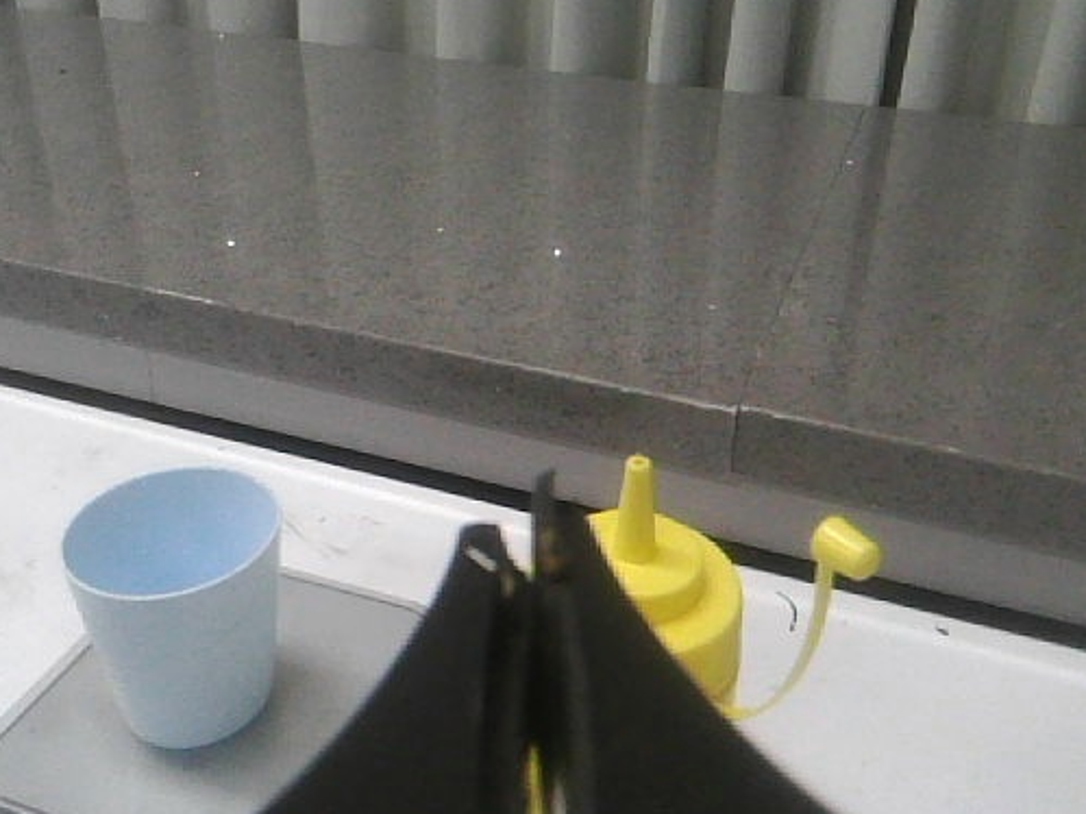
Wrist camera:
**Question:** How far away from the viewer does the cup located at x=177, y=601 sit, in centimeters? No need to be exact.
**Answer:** 35

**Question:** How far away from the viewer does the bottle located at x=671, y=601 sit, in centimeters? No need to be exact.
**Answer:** 28

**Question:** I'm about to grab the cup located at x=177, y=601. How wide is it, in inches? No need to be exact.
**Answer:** 3

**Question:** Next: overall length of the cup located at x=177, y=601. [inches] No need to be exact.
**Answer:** 4

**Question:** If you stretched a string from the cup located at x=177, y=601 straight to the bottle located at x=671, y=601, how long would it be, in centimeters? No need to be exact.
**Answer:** 17

